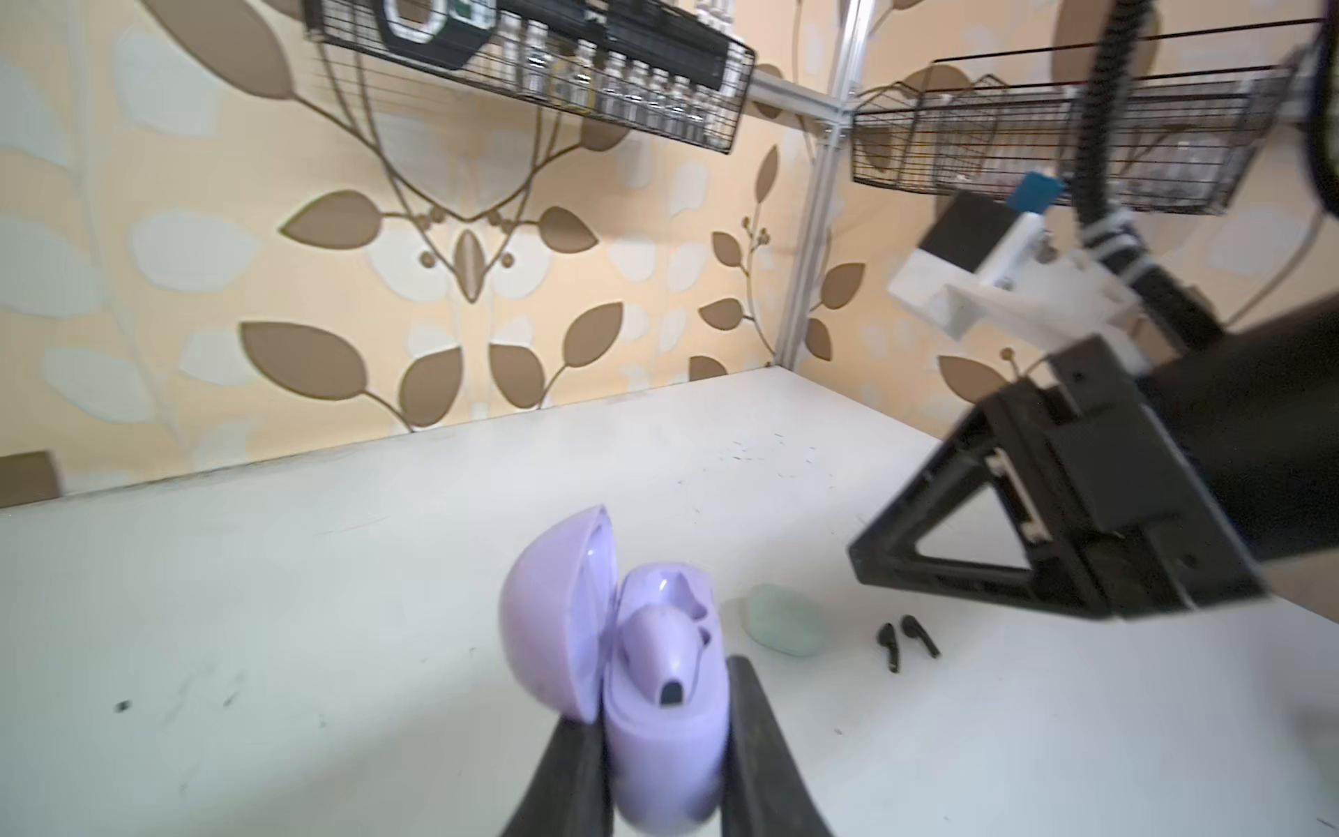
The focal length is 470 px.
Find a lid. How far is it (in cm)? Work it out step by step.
Position in the image: (560, 588)
Edge pixels: (500, 600), (612, 617)
Span in the image = sqrt((612 - 500)^2 + (617 - 600)^2) = 113 px
Actual span: about 2.0 cm
Distance = focal length * actual span / span in the image = 470 * 2.0 / 113 = 8.3 cm
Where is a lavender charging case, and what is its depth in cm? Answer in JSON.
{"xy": [625, 652], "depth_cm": 7.7}
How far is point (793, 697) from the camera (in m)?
0.304
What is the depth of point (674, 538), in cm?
43.0
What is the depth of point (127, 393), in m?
0.413
